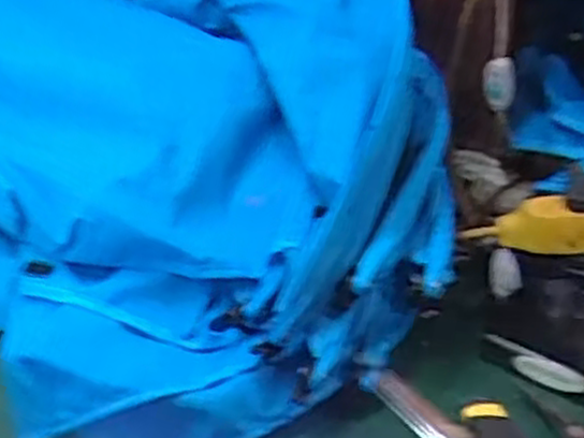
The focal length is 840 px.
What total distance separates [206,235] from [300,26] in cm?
22.3

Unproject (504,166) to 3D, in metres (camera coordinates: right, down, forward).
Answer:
(0.244, -0.060, 0.993)

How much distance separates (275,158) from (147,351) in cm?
19.9

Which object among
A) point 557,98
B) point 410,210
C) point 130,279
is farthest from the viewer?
point 557,98

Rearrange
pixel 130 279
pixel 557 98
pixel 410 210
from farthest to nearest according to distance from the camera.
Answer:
1. pixel 557 98
2. pixel 410 210
3. pixel 130 279

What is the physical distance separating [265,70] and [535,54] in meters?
0.491

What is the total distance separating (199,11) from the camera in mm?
854

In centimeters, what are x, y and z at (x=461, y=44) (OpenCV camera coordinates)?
(18.1, -18.8, 92.3)

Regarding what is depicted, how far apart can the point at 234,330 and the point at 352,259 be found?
11.6 cm

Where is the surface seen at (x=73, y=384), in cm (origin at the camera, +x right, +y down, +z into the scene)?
(-16.6, 12.6, 62.5)

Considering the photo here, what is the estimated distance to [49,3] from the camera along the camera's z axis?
2.612 ft

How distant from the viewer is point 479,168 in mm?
1003

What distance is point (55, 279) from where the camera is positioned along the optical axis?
27.61 inches

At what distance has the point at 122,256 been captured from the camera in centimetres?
69.3

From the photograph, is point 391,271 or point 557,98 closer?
point 391,271

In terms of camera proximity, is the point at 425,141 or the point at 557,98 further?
the point at 557,98

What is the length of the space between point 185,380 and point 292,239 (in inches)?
5.85

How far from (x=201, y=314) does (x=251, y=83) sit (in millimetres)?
208

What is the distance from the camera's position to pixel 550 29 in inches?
43.21

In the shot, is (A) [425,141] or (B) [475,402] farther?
(A) [425,141]

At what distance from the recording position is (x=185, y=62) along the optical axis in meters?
0.767

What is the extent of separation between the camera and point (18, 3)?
0.774m

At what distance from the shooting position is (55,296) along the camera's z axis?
688 millimetres
